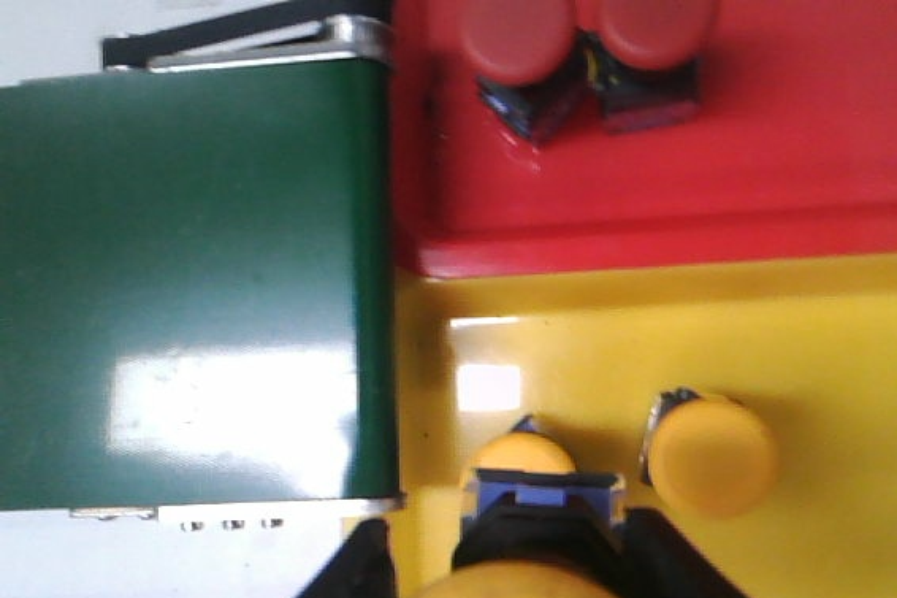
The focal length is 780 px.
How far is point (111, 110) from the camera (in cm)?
26.6
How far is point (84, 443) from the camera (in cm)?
26.7
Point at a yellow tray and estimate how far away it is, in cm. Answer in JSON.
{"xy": [875, 360], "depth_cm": 30.2}
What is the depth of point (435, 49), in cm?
32.4
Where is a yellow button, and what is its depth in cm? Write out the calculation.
Position in the image: (713, 452)
Edge pixels: (648, 457), (775, 457)
Apparent span = 775 - 648 = 127 px
Physical span ≈ 3.7 cm
Distance from the camera = focal length * physical span / apparent span = 780 * 3.7 / 127 = 22.7 cm
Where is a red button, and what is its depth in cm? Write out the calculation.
Position in the image: (515, 40)
Edge pixels: (461, 43), (572, 43)
Apparent span = 572 - 461 = 111 px
Physical span ≈ 3.5 cm
Distance from the camera = focal length * physical span / apparent span = 780 * 3.5 / 111 = 24.6 cm
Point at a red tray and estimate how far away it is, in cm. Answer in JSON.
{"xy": [853, 127], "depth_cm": 30.6}
